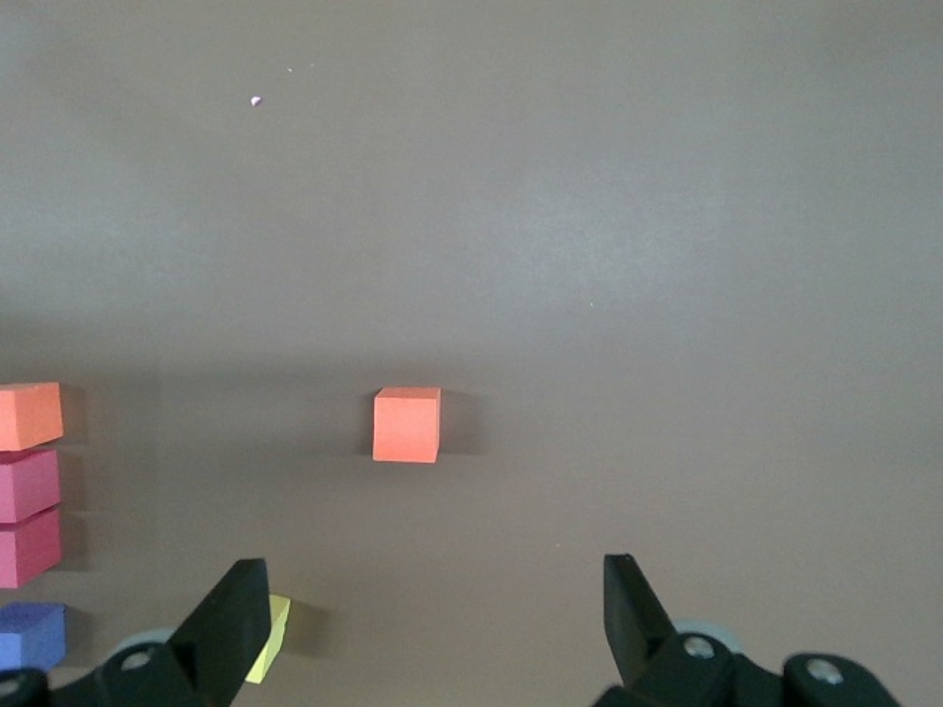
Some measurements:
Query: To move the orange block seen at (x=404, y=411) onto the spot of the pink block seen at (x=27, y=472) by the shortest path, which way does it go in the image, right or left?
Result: left
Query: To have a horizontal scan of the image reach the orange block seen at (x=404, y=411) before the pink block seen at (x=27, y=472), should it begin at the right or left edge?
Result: right
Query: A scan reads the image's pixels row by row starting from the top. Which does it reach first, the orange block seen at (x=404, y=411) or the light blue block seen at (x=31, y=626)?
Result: the orange block
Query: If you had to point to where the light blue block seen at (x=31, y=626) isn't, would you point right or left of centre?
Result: right
